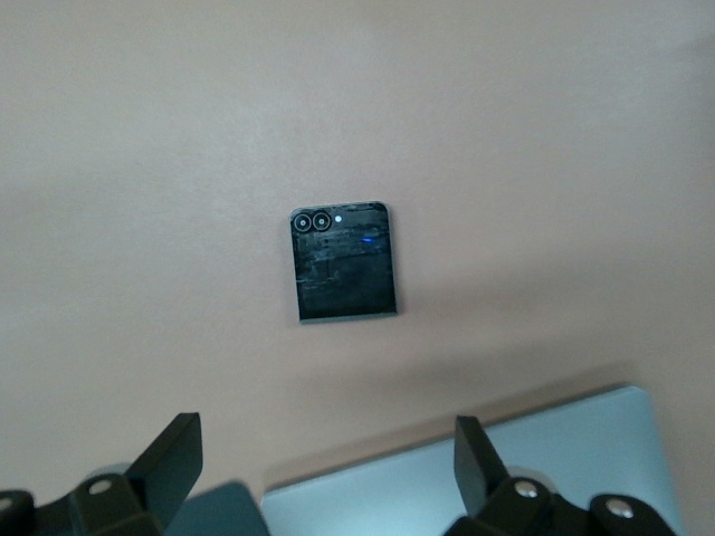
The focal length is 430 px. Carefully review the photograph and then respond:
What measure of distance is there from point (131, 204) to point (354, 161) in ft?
0.571

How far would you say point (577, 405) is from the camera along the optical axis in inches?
12.73

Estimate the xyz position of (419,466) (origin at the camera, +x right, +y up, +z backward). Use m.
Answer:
(0.046, -0.152, -0.332)

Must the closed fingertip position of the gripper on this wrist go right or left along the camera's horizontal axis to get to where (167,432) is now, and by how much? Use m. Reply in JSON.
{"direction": "left", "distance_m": 0.049}

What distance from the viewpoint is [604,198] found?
0.317 m

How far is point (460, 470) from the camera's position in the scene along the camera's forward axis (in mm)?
140

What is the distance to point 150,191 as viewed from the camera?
0.327 metres

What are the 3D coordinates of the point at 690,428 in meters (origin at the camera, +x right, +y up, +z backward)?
(0.255, -0.123, -0.331)

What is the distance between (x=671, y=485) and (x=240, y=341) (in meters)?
0.355

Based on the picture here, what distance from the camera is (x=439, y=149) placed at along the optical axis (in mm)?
317

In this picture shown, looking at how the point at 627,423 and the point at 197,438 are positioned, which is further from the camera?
the point at 627,423

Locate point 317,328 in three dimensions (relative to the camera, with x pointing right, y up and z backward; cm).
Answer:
(-3.3, -4.5, -33.3)

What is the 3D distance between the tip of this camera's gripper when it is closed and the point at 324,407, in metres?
0.182

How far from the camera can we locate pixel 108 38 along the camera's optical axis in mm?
317

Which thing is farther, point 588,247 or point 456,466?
point 588,247

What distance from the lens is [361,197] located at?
0.322m

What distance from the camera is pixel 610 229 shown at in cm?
31.9

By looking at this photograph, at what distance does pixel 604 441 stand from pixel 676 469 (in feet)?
0.219

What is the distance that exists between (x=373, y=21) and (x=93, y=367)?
34.2 cm

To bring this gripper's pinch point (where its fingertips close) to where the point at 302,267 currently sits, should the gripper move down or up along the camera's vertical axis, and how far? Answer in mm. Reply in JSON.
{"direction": "up", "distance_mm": 61}

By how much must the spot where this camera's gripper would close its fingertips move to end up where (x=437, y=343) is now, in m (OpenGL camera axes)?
(0.070, 0.003, -0.167)

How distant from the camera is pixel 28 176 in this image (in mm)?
329

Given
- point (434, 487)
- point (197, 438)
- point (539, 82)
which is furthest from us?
point (434, 487)

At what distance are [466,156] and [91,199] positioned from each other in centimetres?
28.7

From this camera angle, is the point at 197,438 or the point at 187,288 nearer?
the point at 197,438

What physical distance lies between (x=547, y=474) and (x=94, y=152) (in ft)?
1.395

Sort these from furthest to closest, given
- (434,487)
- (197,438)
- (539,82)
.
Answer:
(434,487)
(539,82)
(197,438)
